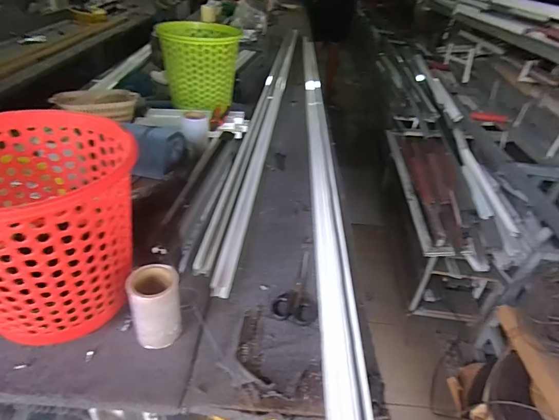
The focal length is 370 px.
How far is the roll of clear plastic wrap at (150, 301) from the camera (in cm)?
51.3
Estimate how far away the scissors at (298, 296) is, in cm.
64.1
